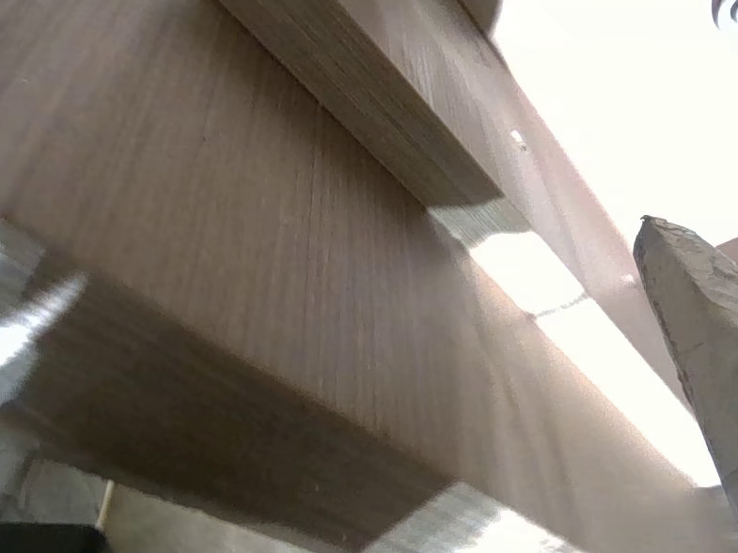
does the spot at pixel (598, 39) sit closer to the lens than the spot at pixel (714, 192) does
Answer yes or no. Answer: Yes
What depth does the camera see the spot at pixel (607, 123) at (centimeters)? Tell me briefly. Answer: 31.0 centimetres from the camera.
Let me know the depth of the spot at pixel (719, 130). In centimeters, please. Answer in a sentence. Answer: The depth is 30.8 centimetres.
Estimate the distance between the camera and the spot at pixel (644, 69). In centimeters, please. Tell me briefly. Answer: Maybe 28.6 centimetres.
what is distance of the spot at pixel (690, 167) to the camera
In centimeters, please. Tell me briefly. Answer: Roughly 32.8 centimetres from the viewpoint.
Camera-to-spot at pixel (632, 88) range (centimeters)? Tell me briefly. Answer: Estimated at 29.3 centimetres.
